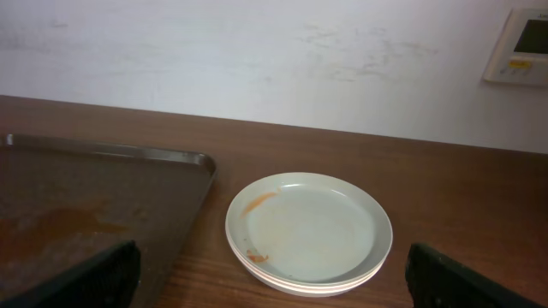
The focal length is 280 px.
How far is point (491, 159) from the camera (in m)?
0.535
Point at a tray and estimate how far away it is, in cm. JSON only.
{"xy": [94, 193], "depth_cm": 37.4}
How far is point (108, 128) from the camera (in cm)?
55.2
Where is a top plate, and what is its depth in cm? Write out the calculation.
Position in the image: (309, 227)
Edges: (227, 229), (390, 229)
Apparent span = 390 − 227 = 163 px
True span ≈ 18.9 cm
Distance from the camera = focal length × true span / apparent span = 280 × 18.9 / 163 = 32.5 cm
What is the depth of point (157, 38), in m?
0.567
